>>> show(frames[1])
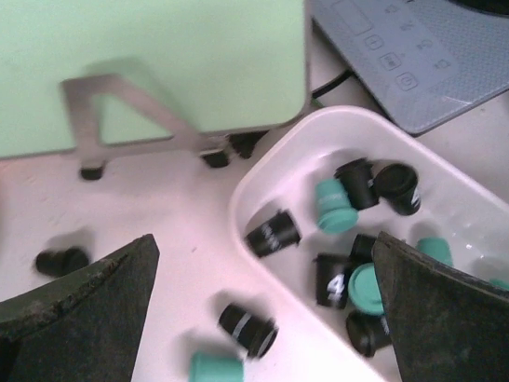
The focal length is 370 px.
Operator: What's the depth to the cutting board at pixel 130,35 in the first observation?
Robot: 26.9 centimetres
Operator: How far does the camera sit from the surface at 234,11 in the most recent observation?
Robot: 26.5 centimetres
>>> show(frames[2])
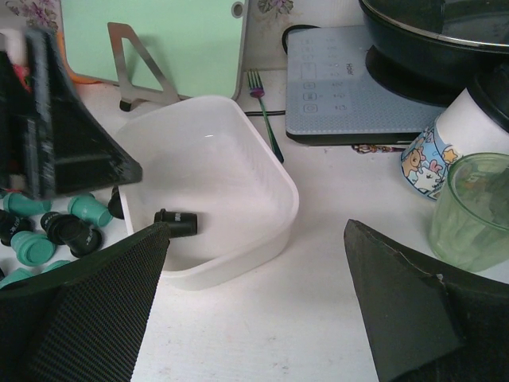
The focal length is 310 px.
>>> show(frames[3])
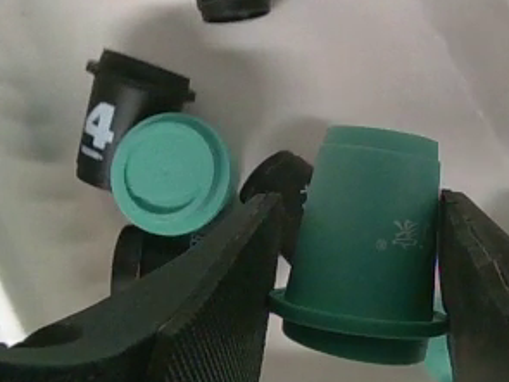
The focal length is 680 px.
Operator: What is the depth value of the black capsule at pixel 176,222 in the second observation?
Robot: 33.2 centimetres
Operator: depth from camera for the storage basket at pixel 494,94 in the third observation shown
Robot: 21.8 centimetres
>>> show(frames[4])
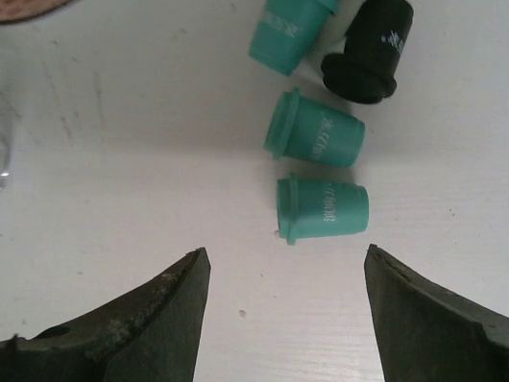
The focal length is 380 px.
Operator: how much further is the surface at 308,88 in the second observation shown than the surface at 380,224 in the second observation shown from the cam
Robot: 9.1 centimetres
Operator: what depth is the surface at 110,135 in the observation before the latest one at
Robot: 22.5 centimetres
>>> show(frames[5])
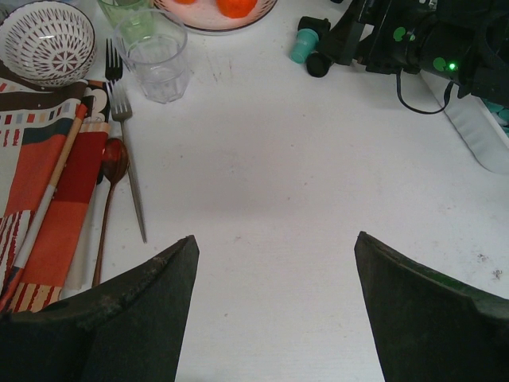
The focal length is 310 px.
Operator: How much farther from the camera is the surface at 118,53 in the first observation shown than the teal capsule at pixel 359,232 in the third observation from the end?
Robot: 14.9 centimetres
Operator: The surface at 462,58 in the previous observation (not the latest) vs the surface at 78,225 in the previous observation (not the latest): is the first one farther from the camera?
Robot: Nope
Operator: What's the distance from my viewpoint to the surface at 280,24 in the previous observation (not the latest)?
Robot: 16.8 centimetres
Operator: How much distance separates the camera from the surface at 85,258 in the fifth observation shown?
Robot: 35.7 centimetres
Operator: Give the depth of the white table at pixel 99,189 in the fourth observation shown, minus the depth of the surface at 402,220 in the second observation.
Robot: -11.6 centimetres
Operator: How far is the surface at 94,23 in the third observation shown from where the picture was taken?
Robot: 25.8 centimetres
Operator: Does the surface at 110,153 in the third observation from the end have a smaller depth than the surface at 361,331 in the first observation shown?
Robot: Yep
